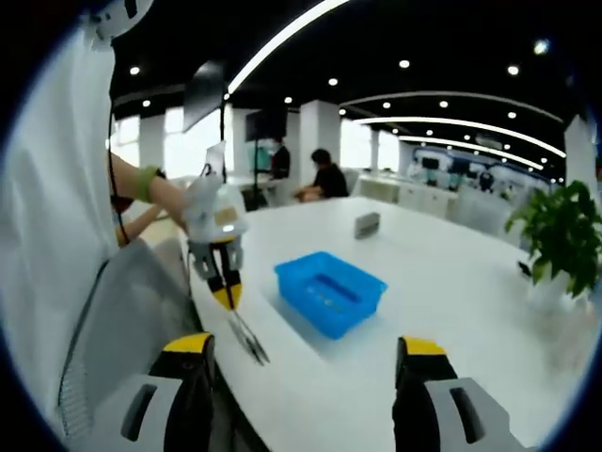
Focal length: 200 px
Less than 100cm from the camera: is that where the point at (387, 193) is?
no
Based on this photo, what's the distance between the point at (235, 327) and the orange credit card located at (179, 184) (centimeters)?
not in view
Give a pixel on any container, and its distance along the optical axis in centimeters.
(330, 287), 38.1cm
